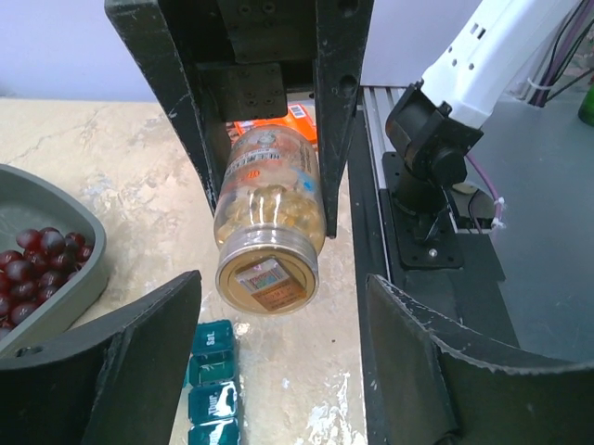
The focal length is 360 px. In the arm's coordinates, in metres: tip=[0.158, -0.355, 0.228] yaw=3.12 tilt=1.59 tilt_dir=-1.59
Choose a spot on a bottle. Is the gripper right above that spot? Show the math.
Bottle: pixel (269, 215)
Spot straight below the gripper: (282, 285)
Error right in the image ≈ -0.003 m
Error up in the image ≈ 0.016 m
Image right, in the arm's axes = (cos(yaw), sin(yaw)) = (cos(3.12), sin(3.12)) = (-1.000, 0.022)
Image up, in the arm's axes = (-sin(yaw), cos(yaw)) = (-0.022, -1.000)
Move = error right × image right + error up × image up = -0.003 × (-1.000, 0.022) + 0.016 × (-0.022, -1.000) = (0.003, -0.016) m
Target = tip + move = (0.158, -0.355) + (0.003, -0.016) = (0.161, -0.371) m
Length of the move = √(0.003² + (-0.016)²) = 0.016 m
Lined up (within 0.02 m)? 0.016 < 0.02, so yes
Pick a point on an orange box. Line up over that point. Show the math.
Orange box: pixel (298, 120)
Spot straight below the gripper: (282, 285)
Error right in the image ≈ -0.002 m
Error up in the image ≈ 0.411 m
Image right, in the arm's axes = (cos(yaw), sin(yaw)) = (cos(3.12), sin(3.12)) = (-1.000, 0.022)
Image up, in the arm's axes = (-sin(yaw), cos(yaw)) = (-0.022, -1.000)
Move = error right × image right + error up × image up = -0.002 × (-1.000, 0.022) + 0.411 × (-0.022, -1.000) = (-0.007, -0.411) m
Target = tip + move = (0.158, -0.355) + (-0.007, -0.411) = (0.151, -0.766) m
Length of the move = √((-0.007)² + (-0.411)²) = 0.411 m
Lined up already (within 0.02 m)? 0.411 ≥ 0.02, so no
